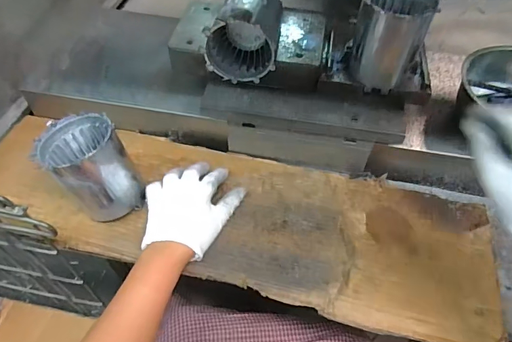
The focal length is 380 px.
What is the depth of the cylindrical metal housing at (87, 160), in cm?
49.3
